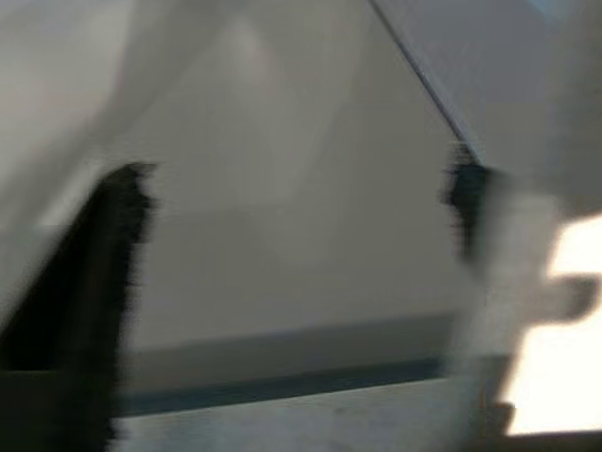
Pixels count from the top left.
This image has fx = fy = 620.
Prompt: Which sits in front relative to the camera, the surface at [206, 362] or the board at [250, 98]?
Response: The surface at [206, 362].

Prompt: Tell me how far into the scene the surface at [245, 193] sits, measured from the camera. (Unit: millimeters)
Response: Approx. 223mm.

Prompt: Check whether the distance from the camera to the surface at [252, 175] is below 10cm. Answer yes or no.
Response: No.

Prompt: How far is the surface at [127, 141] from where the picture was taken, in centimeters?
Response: Approx. 25.4cm.

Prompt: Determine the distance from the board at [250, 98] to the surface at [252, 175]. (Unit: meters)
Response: Approx. 0.060m.

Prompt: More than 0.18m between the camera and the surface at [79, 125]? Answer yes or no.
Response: Yes.

